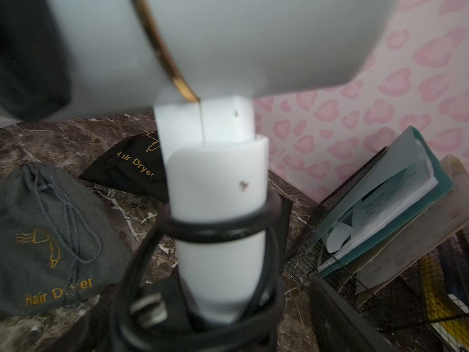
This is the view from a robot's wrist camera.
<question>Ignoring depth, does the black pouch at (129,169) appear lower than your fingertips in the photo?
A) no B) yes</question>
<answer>A)</answer>
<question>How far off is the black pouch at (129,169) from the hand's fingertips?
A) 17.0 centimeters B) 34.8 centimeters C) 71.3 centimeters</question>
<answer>B)</answer>
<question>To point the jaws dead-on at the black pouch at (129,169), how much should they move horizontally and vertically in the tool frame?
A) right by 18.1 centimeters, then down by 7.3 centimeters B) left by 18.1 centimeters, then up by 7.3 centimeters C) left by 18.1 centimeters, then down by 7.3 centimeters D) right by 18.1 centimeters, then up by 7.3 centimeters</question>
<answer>C)</answer>
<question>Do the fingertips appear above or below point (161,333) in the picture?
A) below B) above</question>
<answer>B)</answer>
